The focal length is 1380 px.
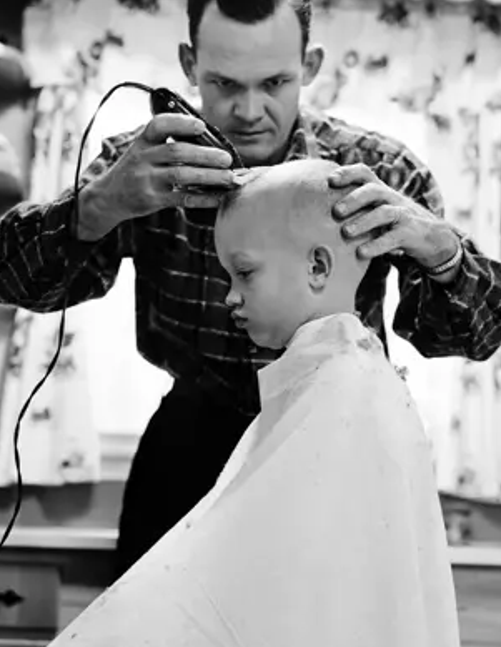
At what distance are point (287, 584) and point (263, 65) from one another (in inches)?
28.8

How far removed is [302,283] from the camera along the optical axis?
153cm

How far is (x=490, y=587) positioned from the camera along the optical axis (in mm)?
2633

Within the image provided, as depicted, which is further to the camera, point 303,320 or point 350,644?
point 303,320

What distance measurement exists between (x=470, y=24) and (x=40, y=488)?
150cm

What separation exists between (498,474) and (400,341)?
0.38 metres

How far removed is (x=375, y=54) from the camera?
3303 millimetres

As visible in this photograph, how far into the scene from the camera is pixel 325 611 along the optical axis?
1300mm

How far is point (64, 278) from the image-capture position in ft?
5.85

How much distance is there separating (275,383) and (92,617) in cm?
34

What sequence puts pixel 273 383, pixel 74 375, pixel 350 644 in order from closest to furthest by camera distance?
pixel 350 644, pixel 273 383, pixel 74 375

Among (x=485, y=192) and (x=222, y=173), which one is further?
(x=485, y=192)

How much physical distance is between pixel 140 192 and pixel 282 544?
47 cm

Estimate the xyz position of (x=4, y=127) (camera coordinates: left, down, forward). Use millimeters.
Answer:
(589, -469, 3290)

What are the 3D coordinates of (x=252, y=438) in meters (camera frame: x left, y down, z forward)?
(0.00, 0.13, 1.50)

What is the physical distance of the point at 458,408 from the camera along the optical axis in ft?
10.4

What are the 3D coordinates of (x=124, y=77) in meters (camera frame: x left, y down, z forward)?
(0.30, -0.58, 3.23)

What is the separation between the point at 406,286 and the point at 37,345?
1444mm

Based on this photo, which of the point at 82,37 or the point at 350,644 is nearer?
the point at 350,644

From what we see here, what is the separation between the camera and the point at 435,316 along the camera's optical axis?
1769 millimetres

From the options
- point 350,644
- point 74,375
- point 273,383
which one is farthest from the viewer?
point 74,375

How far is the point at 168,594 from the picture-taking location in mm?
1328

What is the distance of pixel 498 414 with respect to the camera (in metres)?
3.19
